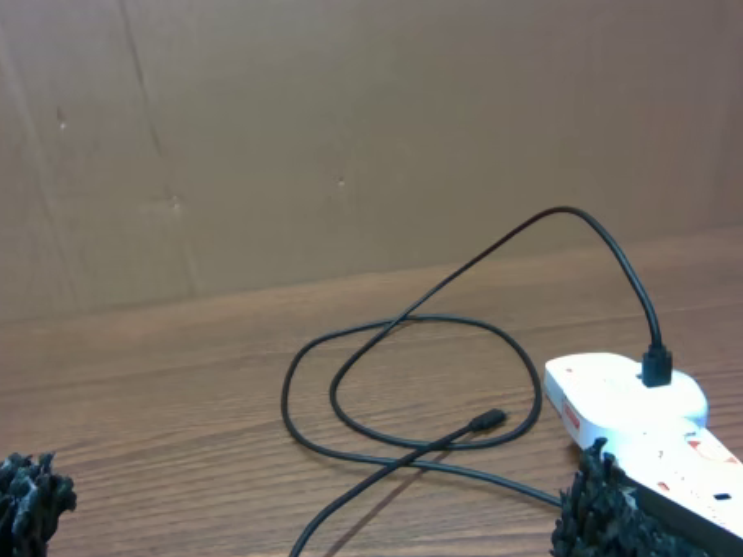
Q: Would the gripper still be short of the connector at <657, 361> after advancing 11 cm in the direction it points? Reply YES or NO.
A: YES
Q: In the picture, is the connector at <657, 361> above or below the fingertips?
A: The connector at <657, 361> appears above the fingertips in the picture.
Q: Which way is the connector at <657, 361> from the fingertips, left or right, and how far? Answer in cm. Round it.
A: Close to 18 cm right.
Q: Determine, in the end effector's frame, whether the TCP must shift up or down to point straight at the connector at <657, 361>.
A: Shift down.
